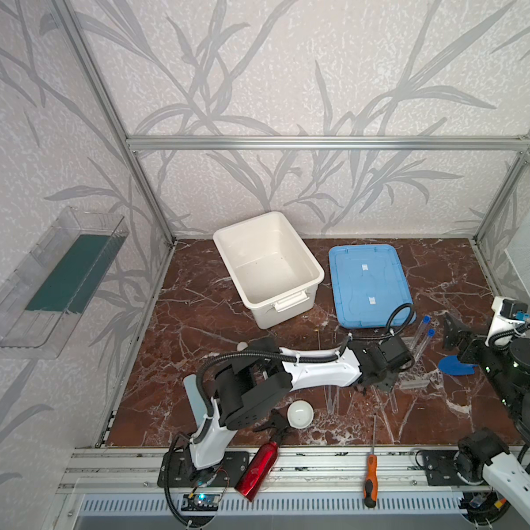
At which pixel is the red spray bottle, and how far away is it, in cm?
(255, 475), 70.8 cm
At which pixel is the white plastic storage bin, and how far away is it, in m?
(278, 276), 1.118 m
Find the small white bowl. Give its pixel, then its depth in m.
(300, 413), 0.825 m
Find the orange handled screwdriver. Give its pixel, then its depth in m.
(370, 484), 0.713 m
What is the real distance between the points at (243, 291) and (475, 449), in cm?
63.3
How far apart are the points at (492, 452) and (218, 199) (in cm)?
104.5
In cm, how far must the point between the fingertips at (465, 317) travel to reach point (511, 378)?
20.0
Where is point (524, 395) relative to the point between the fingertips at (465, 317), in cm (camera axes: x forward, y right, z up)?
-20.2, -0.7, -8.4
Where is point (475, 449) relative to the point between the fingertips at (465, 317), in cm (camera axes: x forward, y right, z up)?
-3.4, 0.3, -26.1
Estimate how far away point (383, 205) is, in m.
1.182
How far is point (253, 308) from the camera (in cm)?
84.8
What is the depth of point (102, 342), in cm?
89.2
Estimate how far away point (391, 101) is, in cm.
90.1
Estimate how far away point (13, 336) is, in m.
0.624
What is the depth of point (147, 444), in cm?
78.9
